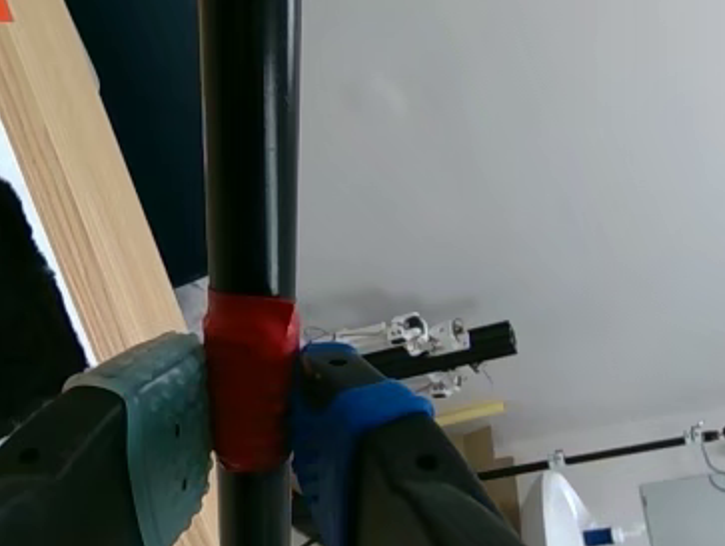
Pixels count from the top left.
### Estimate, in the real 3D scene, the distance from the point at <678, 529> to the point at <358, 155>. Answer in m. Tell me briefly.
Approximately 1.64 m.

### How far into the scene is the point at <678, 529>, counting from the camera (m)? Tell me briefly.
Approximately 2.40 m.

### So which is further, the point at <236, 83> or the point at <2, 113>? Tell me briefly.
The point at <2, 113> is more distant.

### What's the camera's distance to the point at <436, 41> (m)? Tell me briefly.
Close to 1.40 m.

